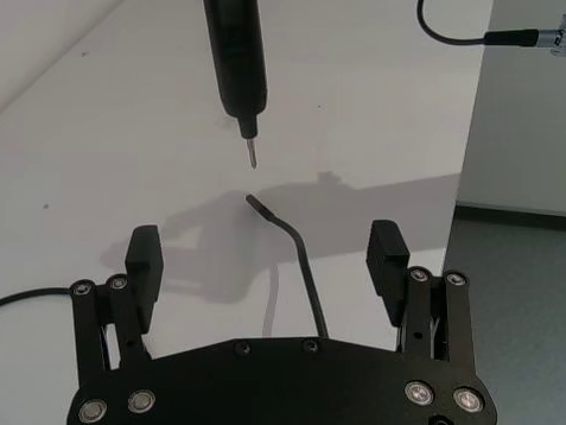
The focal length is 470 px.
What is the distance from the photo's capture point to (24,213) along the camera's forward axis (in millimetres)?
397

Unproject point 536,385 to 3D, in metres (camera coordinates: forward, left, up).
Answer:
(0.957, -0.503, -0.343)

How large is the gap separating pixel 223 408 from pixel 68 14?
0.616 m

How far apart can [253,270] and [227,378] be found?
0.231 meters

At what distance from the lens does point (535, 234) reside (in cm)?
121.2

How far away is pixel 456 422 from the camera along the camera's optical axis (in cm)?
10.0

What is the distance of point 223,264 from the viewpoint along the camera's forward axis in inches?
13.54

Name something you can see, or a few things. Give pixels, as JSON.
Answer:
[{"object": "data cable", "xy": [305, 268]}]

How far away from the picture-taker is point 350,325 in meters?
0.304

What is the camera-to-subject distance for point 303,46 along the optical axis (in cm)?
53.2

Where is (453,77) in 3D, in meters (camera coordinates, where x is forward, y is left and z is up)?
(0.467, -0.167, 0.132)

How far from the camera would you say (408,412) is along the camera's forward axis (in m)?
0.102

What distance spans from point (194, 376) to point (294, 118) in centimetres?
36.1

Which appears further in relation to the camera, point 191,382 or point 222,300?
point 222,300

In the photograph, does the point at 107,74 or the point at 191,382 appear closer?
the point at 191,382

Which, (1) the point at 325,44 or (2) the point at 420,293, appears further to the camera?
(1) the point at 325,44

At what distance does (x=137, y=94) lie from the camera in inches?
19.74

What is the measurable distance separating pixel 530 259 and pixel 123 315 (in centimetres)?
121.0
